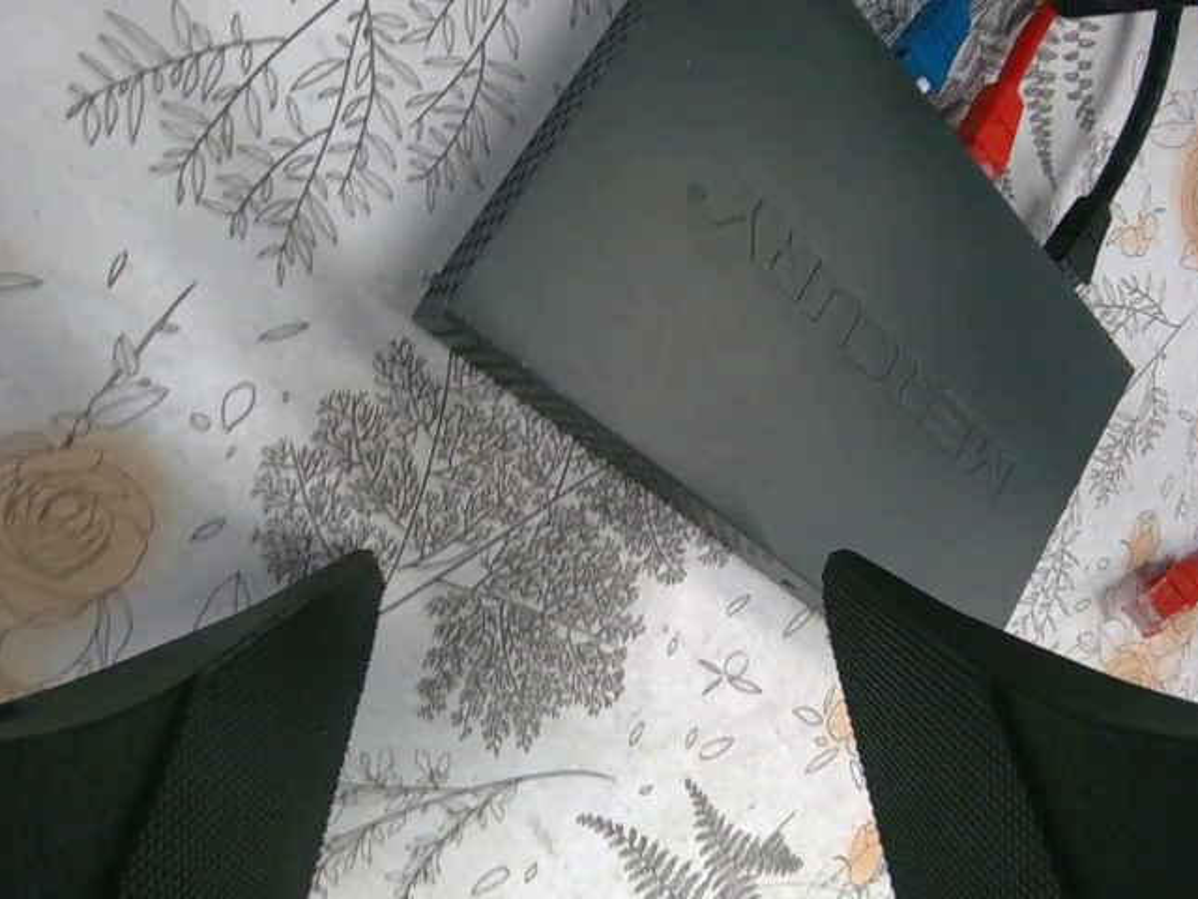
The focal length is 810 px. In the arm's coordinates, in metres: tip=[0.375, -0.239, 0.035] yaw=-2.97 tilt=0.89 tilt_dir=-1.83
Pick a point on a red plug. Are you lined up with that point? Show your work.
Red plug: pixel (989, 126)
Where the gripper would land if lowered vertically: (555, 538)
Offset right in the image: about 0.105 m
Offset up in the image: about 0.095 m
Image right, in the arm's axes = (cos(yaw), sin(yaw)) = (cos(-2.97), sin(-2.97)) = (-0.985, -0.171)
Image up, in the arm's axes = (-sin(yaw), cos(yaw)) = (0.171, -0.985)
Move = offset right * image right + offset up * image up = 0.105 * (-0.985, -0.171) + 0.095 * (0.171, -0.985) = (-0.087, -0.112) m
New position = tip + move = (0.375, -0.239) + (-0.087, -0.112) = (0.288, -0.351) m
Distance to move = sqrt((-0.087)^2 + (-0.112)^2) = 0.142 m
Lined up (within 0.02 m)? 0.142 >= 0.02, so no
